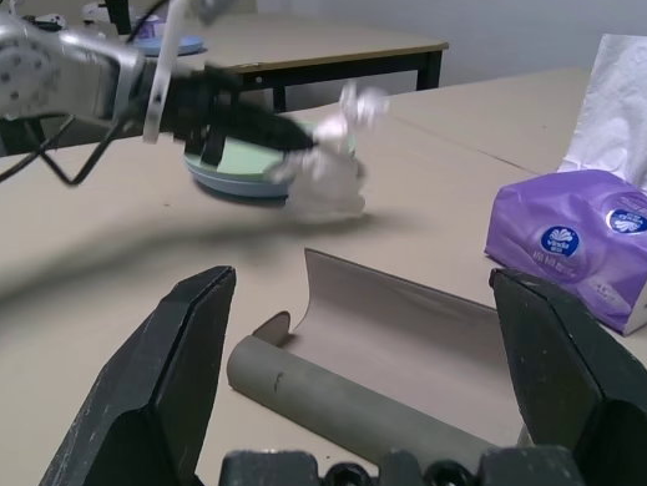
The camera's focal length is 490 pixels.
1. The purple tissue box at [599, 237] is less than 200mm from camera, true? Write 1 for yes and 0 for no.
0
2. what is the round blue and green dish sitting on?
the beige table
3. Give me the range from the camera to the point at [228, 221]. I need it in mm.
449
4. Is the point at [526, 91] located more distant from the camera compared to the point at [541, 167]? Write 1 for yes and 0 for no.
1
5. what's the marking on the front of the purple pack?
blue oval logo with a white design
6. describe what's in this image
A wrist camera view between two dark gripper jaws shows a partly unrolled grey-green sheet on a beige table, with a purple tissue pack to the right and another robot arm holding crumpled white material near a round blue and green dish.
